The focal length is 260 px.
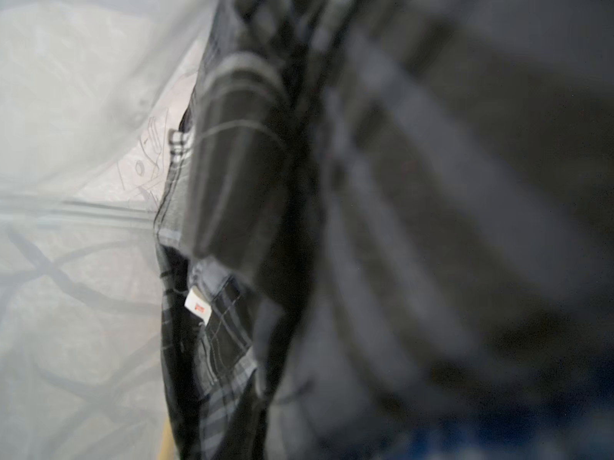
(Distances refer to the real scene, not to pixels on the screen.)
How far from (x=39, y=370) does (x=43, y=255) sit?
6.98 inches

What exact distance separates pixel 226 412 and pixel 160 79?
28.6 cm

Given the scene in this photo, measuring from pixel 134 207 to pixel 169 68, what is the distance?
13.11 inches

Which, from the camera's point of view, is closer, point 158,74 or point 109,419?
point 158,74

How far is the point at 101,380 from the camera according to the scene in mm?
419

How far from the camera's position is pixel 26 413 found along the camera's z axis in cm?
36.4

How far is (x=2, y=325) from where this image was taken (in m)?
0.375

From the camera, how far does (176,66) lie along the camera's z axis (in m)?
0.244

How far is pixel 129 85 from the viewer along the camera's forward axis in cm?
25.5

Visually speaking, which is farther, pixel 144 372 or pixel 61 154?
pixel 144 372

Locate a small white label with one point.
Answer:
[197, 309]

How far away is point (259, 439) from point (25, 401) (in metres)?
0.556

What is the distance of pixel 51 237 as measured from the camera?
43.5 cm

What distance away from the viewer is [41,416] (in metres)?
0.371

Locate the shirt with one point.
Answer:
(230, 199)

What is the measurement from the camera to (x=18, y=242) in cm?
40.9

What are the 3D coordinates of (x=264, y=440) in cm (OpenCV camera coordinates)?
(-1.1, 5.2, 6.8)

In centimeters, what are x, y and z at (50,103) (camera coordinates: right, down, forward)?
(-27.9, -12.8, 26.0)

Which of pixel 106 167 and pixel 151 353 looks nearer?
pixel 106 167
